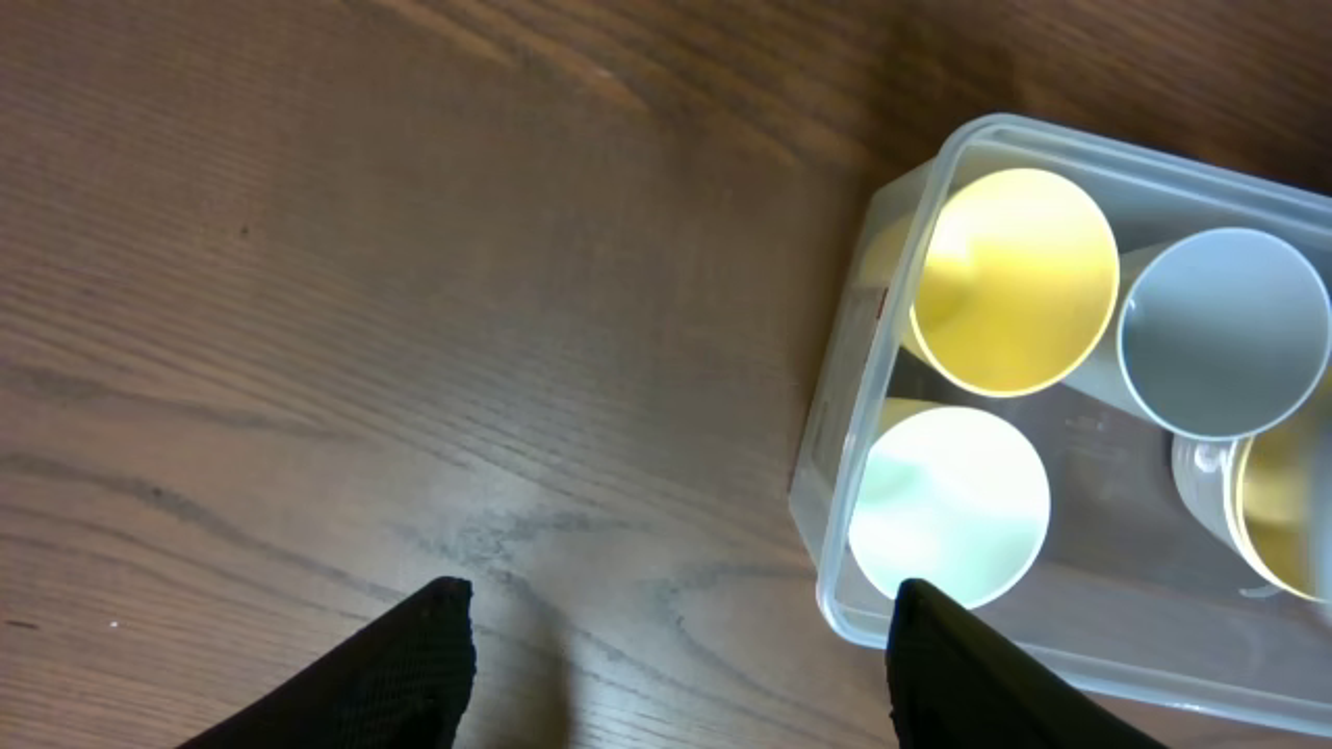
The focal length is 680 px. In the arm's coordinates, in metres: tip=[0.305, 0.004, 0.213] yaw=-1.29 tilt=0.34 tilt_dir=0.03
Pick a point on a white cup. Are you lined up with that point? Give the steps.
White cup: pixel (950, 519)
Where the gripper would land: (627, 386)
Gap right in the picture: about 0.115 m
Gap up in the picture: about -0.036 m
Picture right, in the arm's axes = (cos(yaw), sin(yaw)) = (cos(-1.29), sin(-1.29)) = (0.277, -0.961)
Picture up, in the arm's axes = (-sin(yaw), cos(yaw)) = (0.961, 0.277)
Move = gap right * picture right + gap up * picture up = 0.115 * (0.277, -0.961) + (-0.036) * (0.961, 0.277) = (-0.003, -0.120) m
New position = tip + move = (0.305, 0.004) + (-0.003, -0.120) = (0.302, -0.116) m
Distance to move = sqrt((-0.003)^2 + (-0.120)^2) = 0.120 m
Lined up (within 0.02 m)? 0.120 >= 0.02, so no
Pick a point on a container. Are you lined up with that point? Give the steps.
Container: pixel (1139, 610)
Where the gripper would land: (627, 386)
Gap right in the picture: about 0.269 m
Gap up in the picture: about -0.120 m
Picture right, in the arm's axes = (cos(yaw), sin(yaw)) = (cos(-1.29), sin(-1.29)) = (0.277, -0.961)
Picture up, in the arm's axes = (-sin(yaw), cos(yaw)) = (0.961, 0.277)
Move = gap right * picture right + gap up * picture up = 0.269 * (0.277, -0.961) + (-0.120) * (0.961, 0.277) = (-0.041, -0.292) m
New position = tip + move = (0.305, 0.004) + (-0.041, -0.292) = (0.264, -0.288) m
Distance to move = sqrt((-0.041)^2 + (-0.292)^2) = 0.295 m
Lined up (within 0.02 m)? 0.295 >= 0.02, so no
